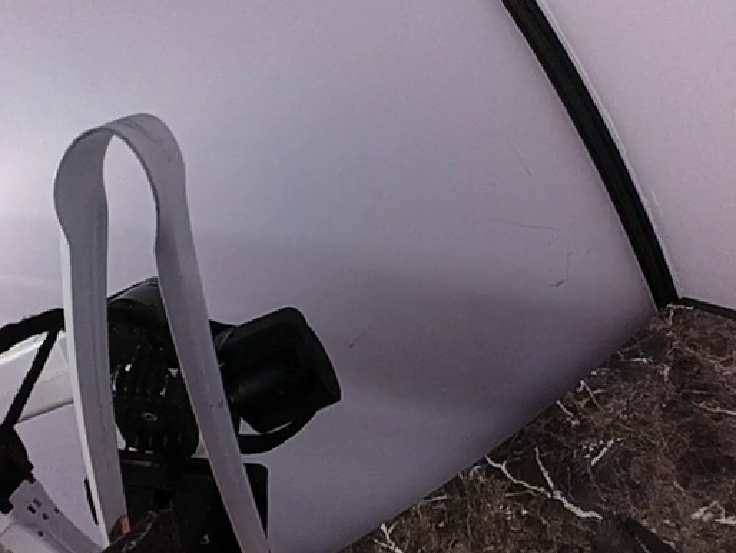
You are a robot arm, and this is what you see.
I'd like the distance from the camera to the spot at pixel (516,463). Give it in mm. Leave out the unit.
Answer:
542
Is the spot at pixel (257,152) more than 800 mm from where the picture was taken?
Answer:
no
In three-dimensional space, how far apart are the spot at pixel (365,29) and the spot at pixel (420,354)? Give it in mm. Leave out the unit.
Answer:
412
